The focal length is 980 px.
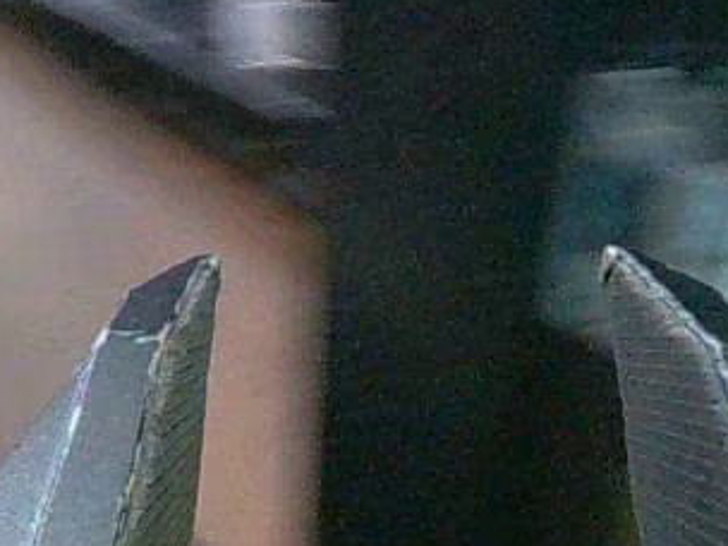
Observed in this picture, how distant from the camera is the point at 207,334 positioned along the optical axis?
103 mm

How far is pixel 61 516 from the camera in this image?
7.3 cm

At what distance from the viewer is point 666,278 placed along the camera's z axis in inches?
4.02

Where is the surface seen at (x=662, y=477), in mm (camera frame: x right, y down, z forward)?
(28, 19, 96)

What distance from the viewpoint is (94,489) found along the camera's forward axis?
0.075 meters

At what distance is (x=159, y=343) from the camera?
3.48 inches

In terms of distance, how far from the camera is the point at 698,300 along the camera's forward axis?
0.096m

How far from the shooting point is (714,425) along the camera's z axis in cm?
8.4

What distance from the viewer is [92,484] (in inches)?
2.96

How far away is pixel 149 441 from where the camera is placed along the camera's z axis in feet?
0.263
